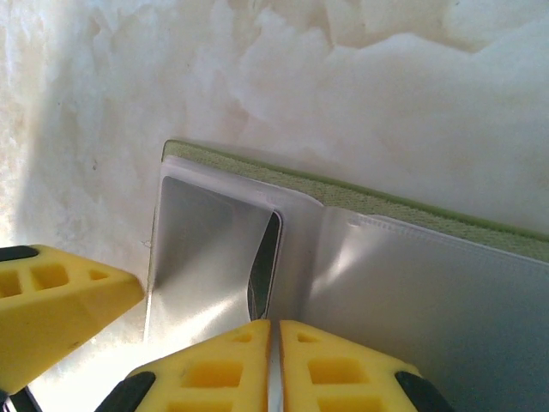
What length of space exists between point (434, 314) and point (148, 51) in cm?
14.1

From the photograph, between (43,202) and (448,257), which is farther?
(43,202)

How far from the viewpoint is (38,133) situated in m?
0.214

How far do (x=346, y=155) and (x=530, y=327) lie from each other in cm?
5.5

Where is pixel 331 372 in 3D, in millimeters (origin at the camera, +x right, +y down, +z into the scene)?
(12, 35, 72)

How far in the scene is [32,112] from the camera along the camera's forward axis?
21.7 centimetres

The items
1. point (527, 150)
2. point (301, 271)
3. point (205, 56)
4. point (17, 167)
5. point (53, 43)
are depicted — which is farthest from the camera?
point (17, 167)

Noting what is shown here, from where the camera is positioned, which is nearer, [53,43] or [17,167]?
[53,43]

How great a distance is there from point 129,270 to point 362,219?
0.394 feet

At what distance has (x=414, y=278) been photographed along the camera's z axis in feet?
0.261

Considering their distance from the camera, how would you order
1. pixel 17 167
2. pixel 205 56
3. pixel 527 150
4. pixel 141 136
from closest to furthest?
pixel 527 150 → pixel 205 56 → pixel 141 136 → pixel 17 167

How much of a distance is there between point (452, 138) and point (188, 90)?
0.304 ft

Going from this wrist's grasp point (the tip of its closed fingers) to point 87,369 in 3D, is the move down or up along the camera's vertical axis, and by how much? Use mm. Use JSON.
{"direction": "down", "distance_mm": 57}

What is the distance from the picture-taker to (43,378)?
238mm

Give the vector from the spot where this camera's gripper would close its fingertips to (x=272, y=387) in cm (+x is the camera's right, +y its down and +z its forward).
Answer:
(-0.1, 2.1, 1.3)

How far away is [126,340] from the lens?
165 millimetres

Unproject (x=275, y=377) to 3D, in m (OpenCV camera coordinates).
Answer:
(0.000, 0.052, 0.105)

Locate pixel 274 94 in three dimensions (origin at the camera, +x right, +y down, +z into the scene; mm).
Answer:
(0, -35, 103)

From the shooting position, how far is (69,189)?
0.192 meters

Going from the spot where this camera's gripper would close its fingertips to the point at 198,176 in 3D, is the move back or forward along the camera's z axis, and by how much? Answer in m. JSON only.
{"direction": "forward", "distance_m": 0.030}

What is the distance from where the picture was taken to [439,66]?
0.075 meters

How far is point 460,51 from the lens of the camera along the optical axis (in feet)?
0.238

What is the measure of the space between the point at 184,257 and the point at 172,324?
31 mm

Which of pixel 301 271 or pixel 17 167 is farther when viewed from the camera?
pixel 17 167

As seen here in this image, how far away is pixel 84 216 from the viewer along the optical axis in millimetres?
183

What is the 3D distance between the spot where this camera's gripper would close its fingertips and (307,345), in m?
0.021
